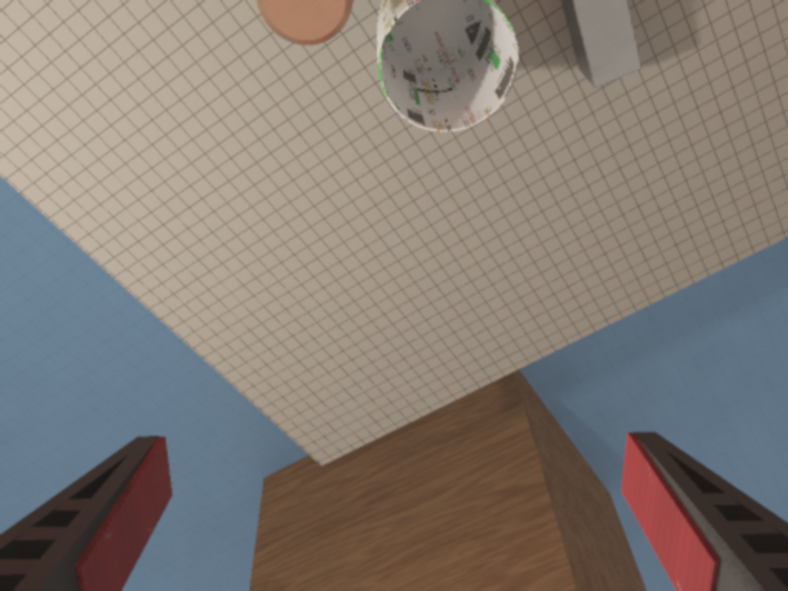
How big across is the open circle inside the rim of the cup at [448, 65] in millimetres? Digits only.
82

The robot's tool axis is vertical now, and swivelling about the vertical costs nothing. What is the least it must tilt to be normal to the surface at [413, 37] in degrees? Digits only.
0

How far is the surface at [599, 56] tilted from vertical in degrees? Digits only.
90

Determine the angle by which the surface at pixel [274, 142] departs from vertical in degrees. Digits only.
90

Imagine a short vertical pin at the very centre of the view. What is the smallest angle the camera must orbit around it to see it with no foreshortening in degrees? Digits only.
54

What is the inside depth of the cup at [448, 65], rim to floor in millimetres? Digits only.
111

